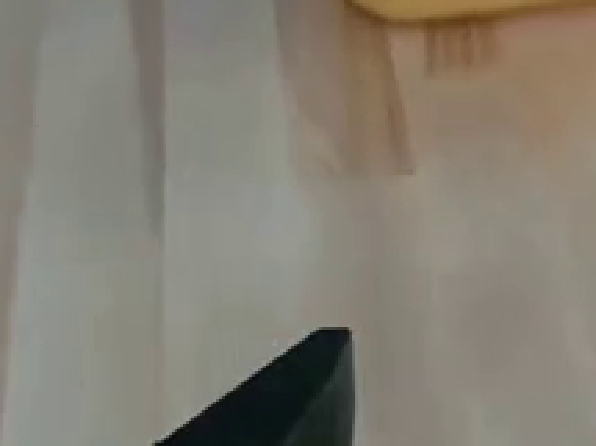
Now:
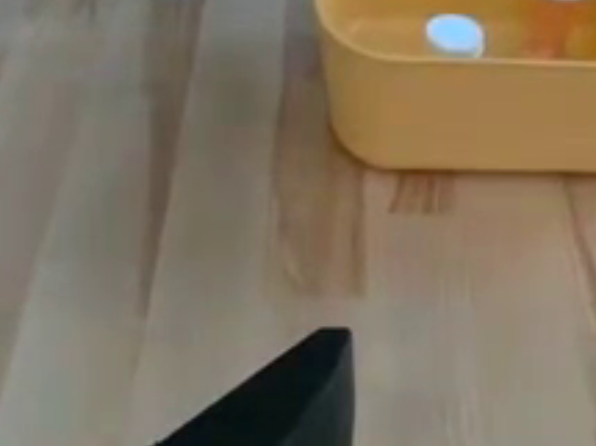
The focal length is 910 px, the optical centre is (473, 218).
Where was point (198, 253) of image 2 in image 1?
[210, 153]
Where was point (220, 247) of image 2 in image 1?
[234, 142]
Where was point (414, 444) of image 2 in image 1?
[503, 336]
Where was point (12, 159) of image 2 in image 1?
out of view
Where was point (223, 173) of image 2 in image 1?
[222, 55]
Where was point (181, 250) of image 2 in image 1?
[190, 152]
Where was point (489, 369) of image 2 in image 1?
[574, 236]
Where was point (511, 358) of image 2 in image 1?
out of view
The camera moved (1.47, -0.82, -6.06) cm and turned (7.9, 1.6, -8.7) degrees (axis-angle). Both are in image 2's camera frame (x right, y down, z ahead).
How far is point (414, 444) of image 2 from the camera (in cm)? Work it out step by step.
Same point in image 1: (503, 336)
Lens distortion: small
Without the rotation = (503, 336) rotated by (-7.9, -1.6, 8.7) degrees = (450, 468)
Disparity in x = 450 - 414 = 36 px
Pixels from centre = 450 - 473 = -23 px
Depth = (focal length × move right - pixels from centre × move ahead) / disparity = (910 × 1.47 - (-23) × (-6.06)) / 36 = (1337.7 - 139.38) / 36 = 1198.32 / 36 = 33.3 cm
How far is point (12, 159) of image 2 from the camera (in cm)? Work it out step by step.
Same point in image 1: out of view, so can't triangulate
Estimated depth ≈ 39.7 cm
